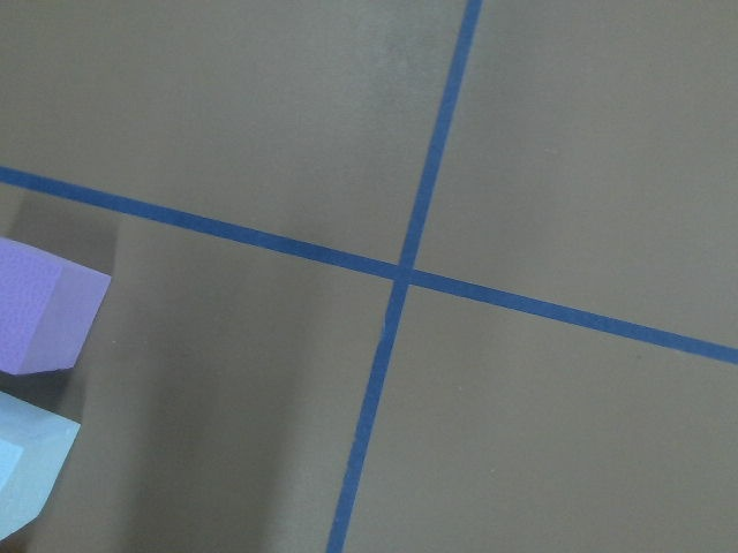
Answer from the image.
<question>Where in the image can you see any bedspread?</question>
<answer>Bedspread not visible.</answer>
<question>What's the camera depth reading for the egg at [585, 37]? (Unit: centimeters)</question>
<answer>Not in the image.</answer>
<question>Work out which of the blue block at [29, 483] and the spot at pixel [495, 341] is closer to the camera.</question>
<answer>The blue block at [29, 483].</answer>
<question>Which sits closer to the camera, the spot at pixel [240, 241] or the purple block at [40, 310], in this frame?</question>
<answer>The purple block at [40, 310].</answer>
